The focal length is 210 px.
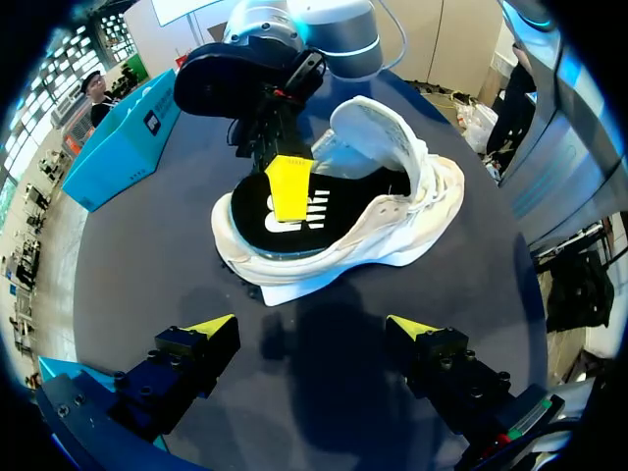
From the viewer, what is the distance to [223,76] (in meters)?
0.108

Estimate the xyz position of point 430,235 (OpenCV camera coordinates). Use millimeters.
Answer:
(117, -4, 183)

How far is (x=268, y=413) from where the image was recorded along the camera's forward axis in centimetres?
16.4

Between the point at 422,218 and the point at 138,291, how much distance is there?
386 mm

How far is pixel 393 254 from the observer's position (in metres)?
0.197

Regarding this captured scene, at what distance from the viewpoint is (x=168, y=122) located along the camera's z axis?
371 mm

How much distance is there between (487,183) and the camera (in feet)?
0.841

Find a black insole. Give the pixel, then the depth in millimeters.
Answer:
(267, 213), 129 millimeters

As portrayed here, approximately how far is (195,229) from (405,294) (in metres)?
0.283

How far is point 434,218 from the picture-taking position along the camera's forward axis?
0.176m

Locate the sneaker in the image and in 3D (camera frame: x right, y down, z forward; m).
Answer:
(392, 221), at (0.058, -0.013, 0.141)

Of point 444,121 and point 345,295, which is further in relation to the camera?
point 444,121

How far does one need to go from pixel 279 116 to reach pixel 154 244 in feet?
0.910

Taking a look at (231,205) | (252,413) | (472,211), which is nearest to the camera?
(231,205)

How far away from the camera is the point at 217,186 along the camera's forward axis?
0.288 metres

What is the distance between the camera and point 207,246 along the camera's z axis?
24.9 cm

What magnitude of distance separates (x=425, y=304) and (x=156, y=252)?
37.2cm

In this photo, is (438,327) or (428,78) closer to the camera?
(438,327)

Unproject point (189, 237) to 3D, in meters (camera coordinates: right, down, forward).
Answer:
(-0.172, -0.003, 0.256)
